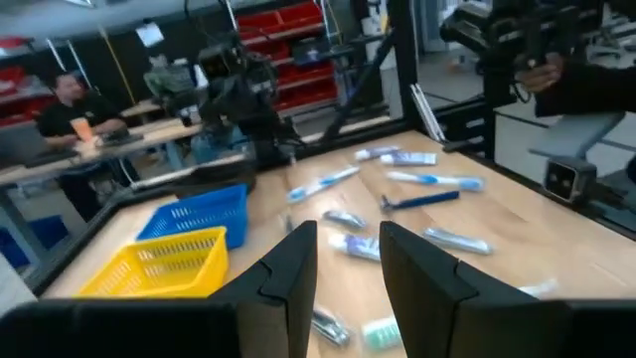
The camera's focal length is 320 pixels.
Would the gripper have to move left or right to meet the yellow tray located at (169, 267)?
left

How far back from the lens is the yellow tray? In metres, please. Leave out the unit.
0.434

Along the gripper frame's vertical axis, how far is the yellow tray from where the gripper points? In metres, please. Leave out the unit. Use signs: + is down.
0.201

